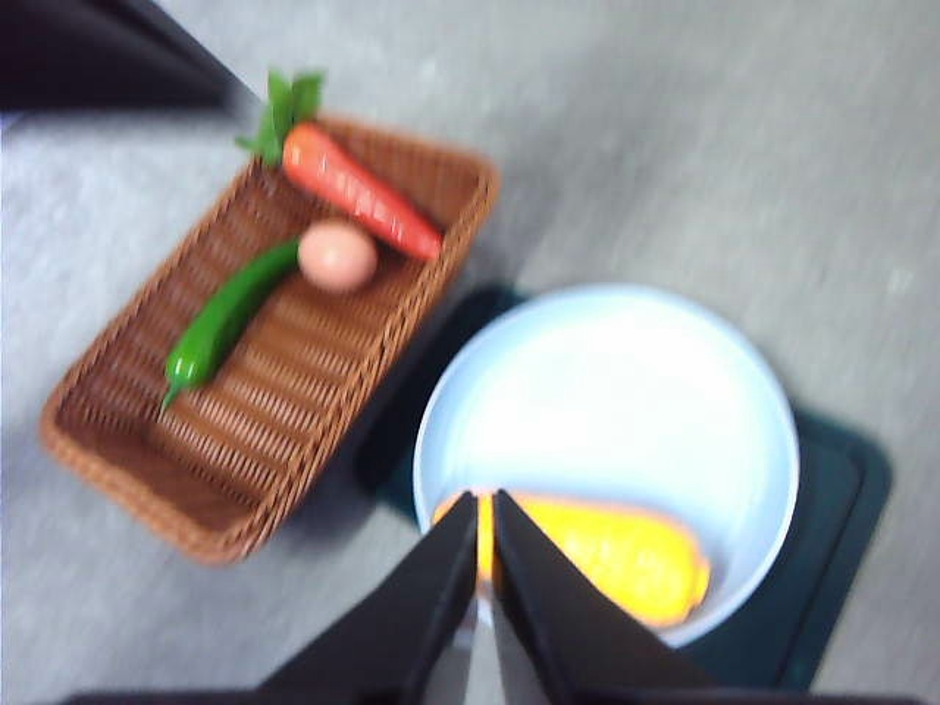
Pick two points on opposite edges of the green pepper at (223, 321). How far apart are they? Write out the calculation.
Physical size ~ 13.6 cm
Endpoints: (163, 400), (283, 244)
Size in pixels = sqrt((283 - 163)**2 + (400 - 244)**2) = 197 px
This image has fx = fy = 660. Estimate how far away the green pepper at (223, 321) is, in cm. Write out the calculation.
Depth = focal length * physical size / size in pixels = 660 * 13.6 / 197 = 45.6 cm
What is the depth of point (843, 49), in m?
0.499
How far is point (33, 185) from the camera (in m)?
0.652
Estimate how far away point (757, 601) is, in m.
0.327
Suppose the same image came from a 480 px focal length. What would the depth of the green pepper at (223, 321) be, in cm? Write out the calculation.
Depth = focal length * physical size / size in pixels = 480 * 13.6 / 197 = 33.1 cm
